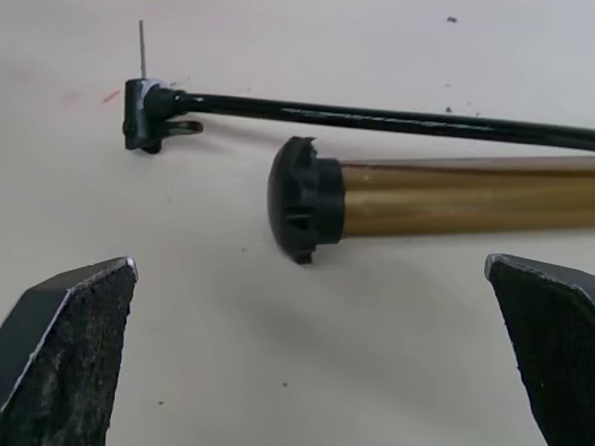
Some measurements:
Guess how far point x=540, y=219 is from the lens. 0.200 meters
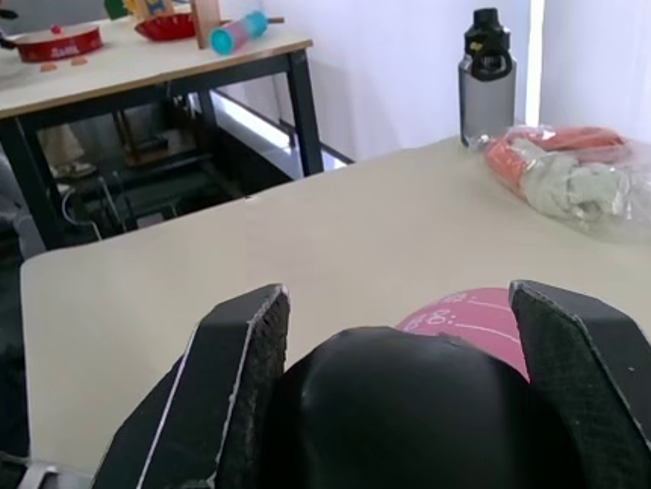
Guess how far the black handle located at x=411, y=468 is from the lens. 0.064 meters
